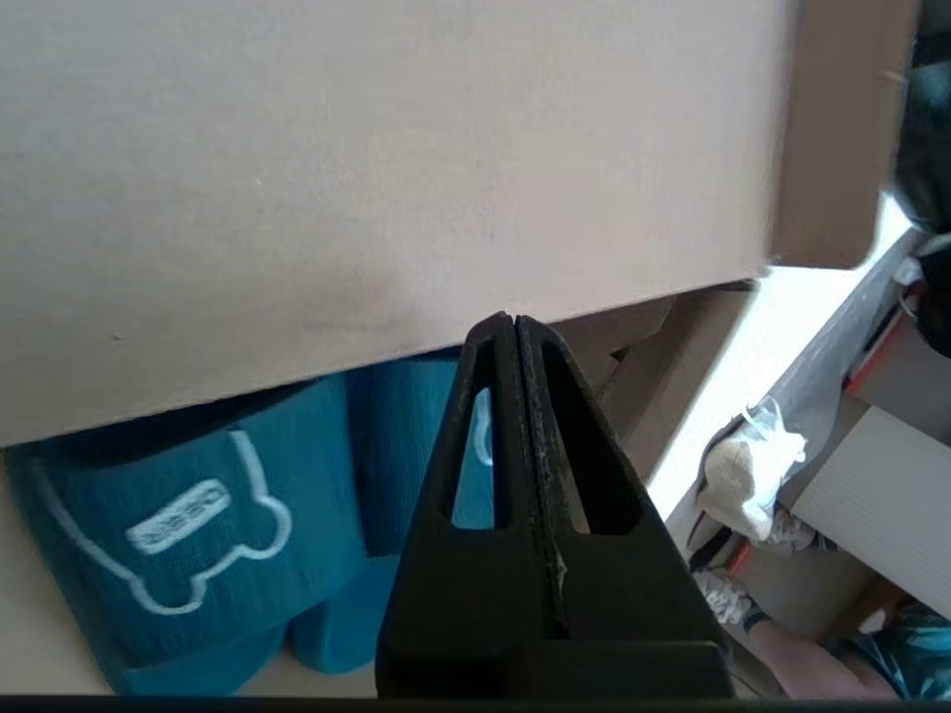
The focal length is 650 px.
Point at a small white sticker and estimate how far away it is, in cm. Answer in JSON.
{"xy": [190, 511], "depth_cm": 17.8}
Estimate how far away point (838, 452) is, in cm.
118.4
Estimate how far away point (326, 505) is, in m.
0.209
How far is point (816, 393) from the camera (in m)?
1.161
